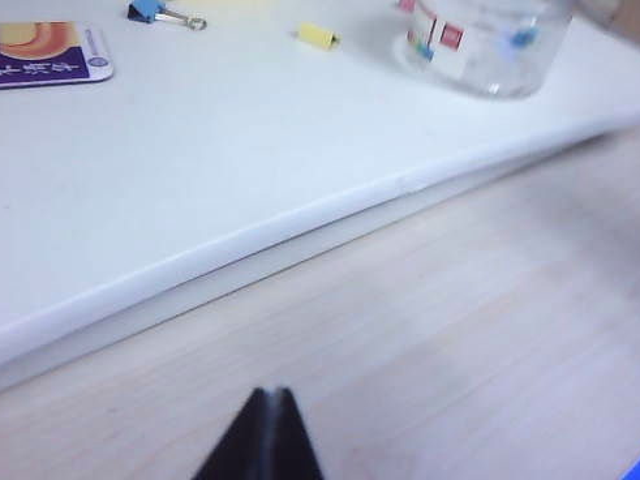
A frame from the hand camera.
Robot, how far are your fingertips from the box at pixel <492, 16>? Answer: About 31.0 centimeters
